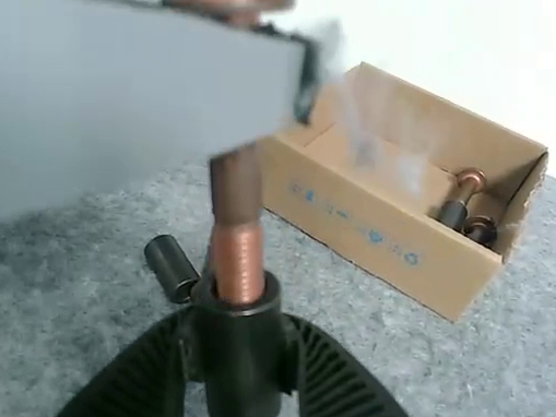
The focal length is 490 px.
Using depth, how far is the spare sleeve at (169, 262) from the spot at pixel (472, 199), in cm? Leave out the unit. 23.6
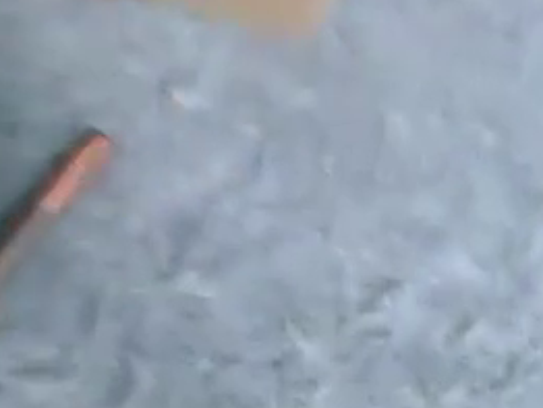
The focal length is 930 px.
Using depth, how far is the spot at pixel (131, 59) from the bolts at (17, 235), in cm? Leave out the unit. 6.8
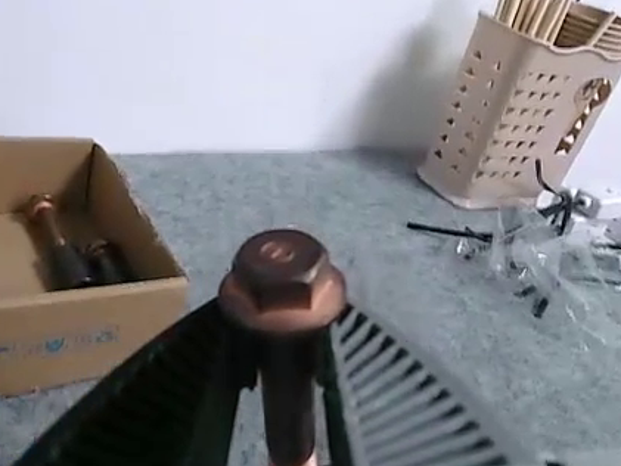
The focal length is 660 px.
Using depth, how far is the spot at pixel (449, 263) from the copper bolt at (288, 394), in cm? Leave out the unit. 40.5
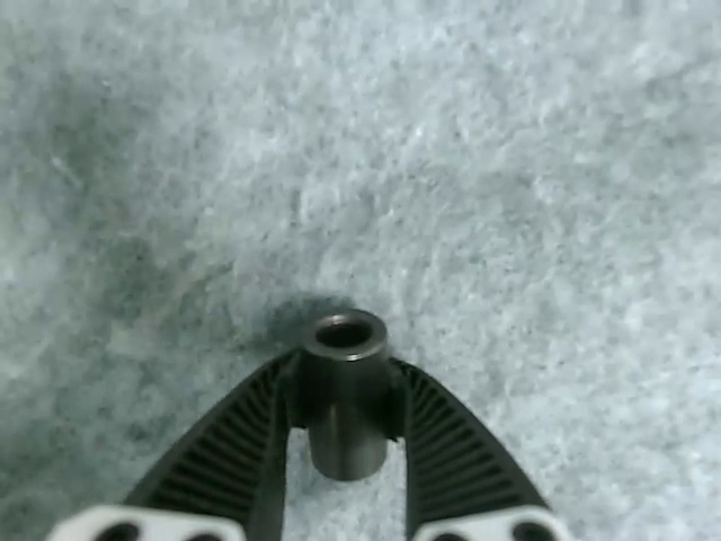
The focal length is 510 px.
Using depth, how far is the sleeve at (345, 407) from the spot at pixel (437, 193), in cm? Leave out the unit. 5.8
